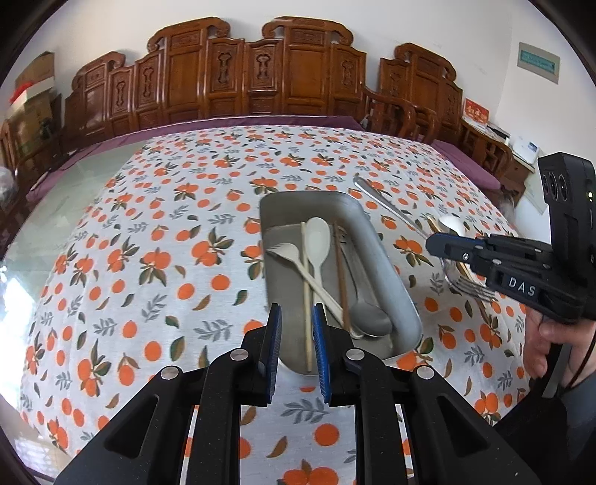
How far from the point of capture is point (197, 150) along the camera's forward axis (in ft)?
1.580

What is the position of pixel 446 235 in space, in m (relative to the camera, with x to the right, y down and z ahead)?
(0.126, -0.015, 0.164)

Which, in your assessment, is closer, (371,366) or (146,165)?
(371,366)

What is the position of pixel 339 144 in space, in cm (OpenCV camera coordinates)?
(11.1, -28.7, 54.8)

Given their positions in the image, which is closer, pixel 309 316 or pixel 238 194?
pixel 309 316

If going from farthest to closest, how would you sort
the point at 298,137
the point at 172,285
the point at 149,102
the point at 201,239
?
the point at 149,102 → the point at 298,137 → the point at 201,239 → the point at 172,285

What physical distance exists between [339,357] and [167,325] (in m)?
0.195

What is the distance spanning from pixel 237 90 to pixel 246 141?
0.826m

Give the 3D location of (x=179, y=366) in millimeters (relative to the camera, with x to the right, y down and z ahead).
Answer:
(-110, 105, 174)

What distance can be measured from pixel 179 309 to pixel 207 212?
16.1cm

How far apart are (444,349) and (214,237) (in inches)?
12.38

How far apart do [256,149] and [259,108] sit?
84.2 centimetres

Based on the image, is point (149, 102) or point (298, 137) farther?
point (149, 102)

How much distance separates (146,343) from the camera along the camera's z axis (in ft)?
0.598

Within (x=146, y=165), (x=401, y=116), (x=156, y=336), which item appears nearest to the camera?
(x=156, y=336)

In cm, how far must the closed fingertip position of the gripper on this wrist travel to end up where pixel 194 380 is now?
7.5

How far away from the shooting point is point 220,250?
27.3cm

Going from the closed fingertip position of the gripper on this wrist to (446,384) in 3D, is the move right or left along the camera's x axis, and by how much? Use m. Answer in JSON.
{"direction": "right", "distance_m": 0.050}

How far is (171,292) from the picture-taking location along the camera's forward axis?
0.226m

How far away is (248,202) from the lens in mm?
344

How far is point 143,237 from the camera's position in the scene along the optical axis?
0.912ft

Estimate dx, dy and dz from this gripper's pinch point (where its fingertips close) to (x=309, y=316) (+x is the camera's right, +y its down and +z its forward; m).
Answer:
(0.012, 0.026, 0.088)

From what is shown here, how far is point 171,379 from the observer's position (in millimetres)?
61

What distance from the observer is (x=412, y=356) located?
0.650ft

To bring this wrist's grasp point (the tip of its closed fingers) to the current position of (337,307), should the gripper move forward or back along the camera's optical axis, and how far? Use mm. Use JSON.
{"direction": "forward", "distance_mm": 93}

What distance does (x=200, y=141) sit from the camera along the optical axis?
20.45 inches

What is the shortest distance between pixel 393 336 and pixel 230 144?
531 mm
